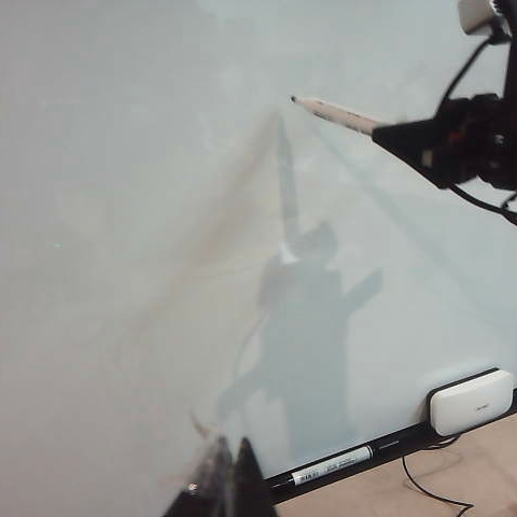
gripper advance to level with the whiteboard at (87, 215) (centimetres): 33.2
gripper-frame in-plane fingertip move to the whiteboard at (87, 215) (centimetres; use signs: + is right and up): -16.3, -9.7
